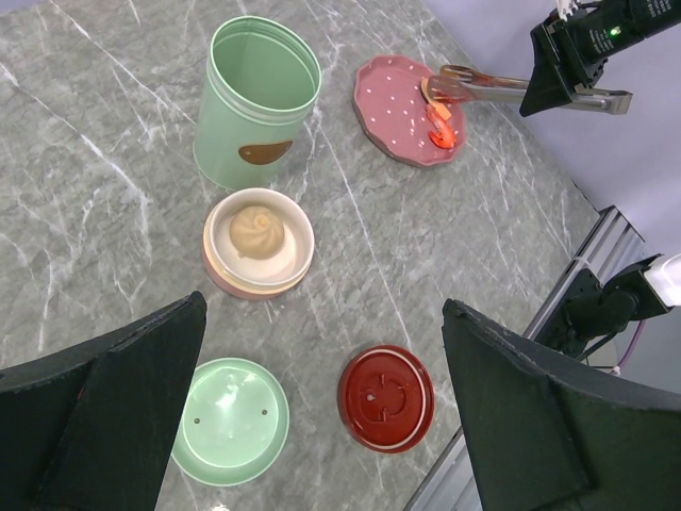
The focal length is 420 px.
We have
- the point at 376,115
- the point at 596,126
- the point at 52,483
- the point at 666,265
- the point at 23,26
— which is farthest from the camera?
the point at 596,126

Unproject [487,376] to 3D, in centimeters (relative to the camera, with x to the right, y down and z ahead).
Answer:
(3.8, 3.0, 10.6)

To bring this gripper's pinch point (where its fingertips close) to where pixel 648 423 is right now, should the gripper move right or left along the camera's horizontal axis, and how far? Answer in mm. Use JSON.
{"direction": "right", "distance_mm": 44}

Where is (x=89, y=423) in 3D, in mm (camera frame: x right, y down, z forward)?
(-49, 33, 82)

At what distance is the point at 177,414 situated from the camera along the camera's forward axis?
0.411ft

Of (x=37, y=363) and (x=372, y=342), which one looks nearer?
(x=37, y=363)

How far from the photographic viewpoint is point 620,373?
2.137 ft

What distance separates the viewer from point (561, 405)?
7.1cm

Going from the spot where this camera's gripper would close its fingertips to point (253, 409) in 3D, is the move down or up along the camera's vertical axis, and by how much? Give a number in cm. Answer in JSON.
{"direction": "down", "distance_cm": 13.0}

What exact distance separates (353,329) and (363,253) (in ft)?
0.33

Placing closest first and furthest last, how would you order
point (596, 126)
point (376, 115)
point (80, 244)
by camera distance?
point (80, 244)
point (376, 115)
point (596, 126)

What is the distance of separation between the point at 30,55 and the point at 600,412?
595 millimetres

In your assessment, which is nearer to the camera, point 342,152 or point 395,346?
point 395,346

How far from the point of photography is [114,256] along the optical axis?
0.42 metres

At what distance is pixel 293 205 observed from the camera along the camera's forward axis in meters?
0.46

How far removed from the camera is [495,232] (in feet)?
2.12

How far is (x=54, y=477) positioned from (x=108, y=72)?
527 millimetres

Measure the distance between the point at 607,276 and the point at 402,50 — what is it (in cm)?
52.6

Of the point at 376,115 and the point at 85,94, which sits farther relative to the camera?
the point at 376,115

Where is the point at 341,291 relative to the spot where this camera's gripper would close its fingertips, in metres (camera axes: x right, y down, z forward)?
(0.008, 0.022, 0.358)

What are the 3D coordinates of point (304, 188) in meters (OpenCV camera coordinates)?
(-0.044, -0.088, 0.534)

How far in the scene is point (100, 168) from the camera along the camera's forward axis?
442 mm

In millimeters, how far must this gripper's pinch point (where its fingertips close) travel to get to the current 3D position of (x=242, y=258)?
312

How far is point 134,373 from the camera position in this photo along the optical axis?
0.10 meters

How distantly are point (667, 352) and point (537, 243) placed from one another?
314 millimetres

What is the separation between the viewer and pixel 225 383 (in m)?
0.41

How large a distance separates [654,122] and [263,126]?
666mm
